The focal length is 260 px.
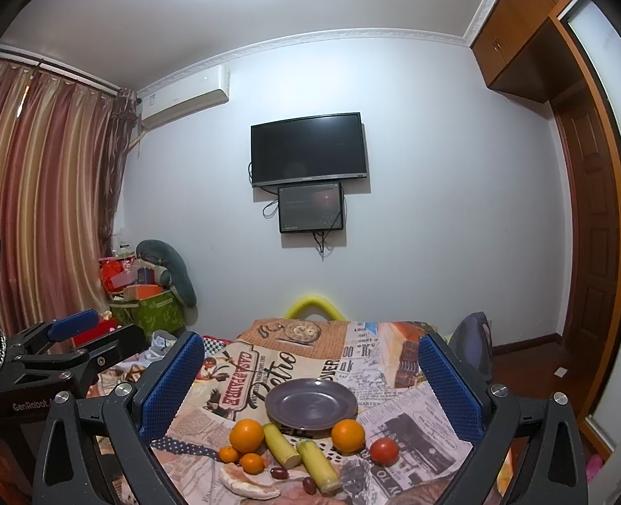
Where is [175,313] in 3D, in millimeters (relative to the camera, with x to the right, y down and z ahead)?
(-992, 433, 1657)

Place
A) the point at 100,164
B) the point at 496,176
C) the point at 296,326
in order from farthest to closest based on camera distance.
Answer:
the point at 100,164 → the point at 496,176 → the point at 296,326

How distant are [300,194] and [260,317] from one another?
34.18 inches

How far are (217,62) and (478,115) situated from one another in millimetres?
2081

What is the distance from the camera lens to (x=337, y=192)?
149.3cm

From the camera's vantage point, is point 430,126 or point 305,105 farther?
point 305,105

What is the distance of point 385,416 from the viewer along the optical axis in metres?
0.43

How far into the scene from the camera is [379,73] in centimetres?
145.5

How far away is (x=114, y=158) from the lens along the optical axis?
1634 mm

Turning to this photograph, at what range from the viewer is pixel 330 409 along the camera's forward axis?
46.6cm

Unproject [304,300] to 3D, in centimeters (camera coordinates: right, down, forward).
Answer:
(-3.8, 30.6, 161.7)

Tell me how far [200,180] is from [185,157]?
26.7 cm

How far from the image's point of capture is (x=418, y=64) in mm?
1394

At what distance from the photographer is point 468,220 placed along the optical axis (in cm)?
144.3

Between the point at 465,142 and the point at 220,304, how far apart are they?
207.9 centimetres

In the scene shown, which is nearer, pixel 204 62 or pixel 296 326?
pixel 296 326

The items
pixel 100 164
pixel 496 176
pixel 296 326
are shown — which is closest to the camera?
pixel 296 326

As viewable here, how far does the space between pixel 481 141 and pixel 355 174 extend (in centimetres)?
97.9

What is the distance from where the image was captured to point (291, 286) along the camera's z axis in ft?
5.46

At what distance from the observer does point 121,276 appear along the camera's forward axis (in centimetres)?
141.9

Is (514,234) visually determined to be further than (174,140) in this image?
No

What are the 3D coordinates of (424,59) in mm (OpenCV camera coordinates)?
(851, -1457, 1381)

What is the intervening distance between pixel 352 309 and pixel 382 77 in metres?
1.63
